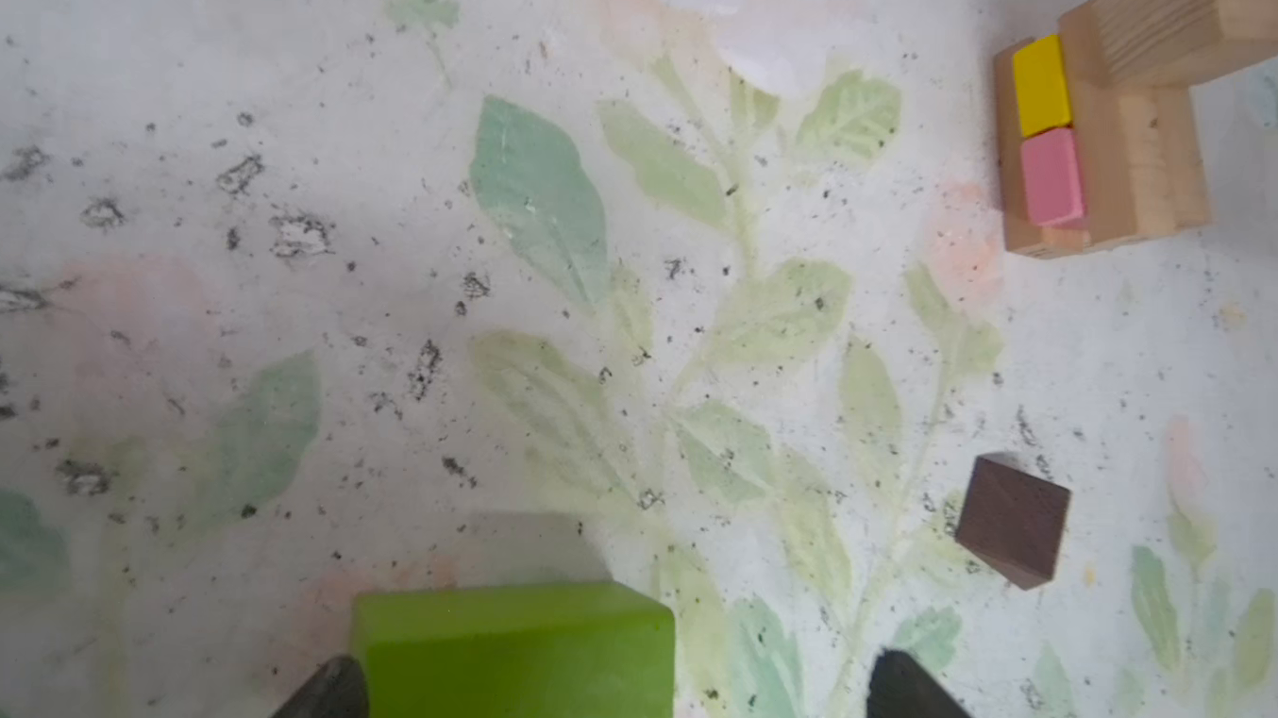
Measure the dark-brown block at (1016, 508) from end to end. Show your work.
Physical span ≈ 3.2 cm
Endpoints: (1000, 571), (1025, 474)
Span in pixels = sqrt((1025 - 1000)^2 + (571 - 474)^2) = 100 px
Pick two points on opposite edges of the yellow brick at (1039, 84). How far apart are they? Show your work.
Physical span ≈ 3.0 cm
Endpoints: (1033, 42), (1047, 129)
Span in pixels = sqrt((1047 - 1033)^2 + (129 - 42)^2) = 88 px
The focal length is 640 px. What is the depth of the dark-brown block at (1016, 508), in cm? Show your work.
Depth = focal length * physical span / span in pixels = 640 * 3.2 / 100 = 20.5 cm
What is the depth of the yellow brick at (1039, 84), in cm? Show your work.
Depth = focal length * physical span / span in pixels = 640 * 3.0 / 88 = 21.8 cm
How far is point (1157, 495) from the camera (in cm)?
26.8
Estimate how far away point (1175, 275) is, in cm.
29.5
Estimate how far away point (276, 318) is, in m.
0.131
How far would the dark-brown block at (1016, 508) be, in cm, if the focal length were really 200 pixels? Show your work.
Depth = focal length * physical span / span in pixels = 200 * 3.2 / 100 = 6.4 cm
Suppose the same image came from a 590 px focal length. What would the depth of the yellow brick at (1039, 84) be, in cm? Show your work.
Depth = focal length * physical span / span in pixels = 590 * 3.0 / 88 = 20.1 cm
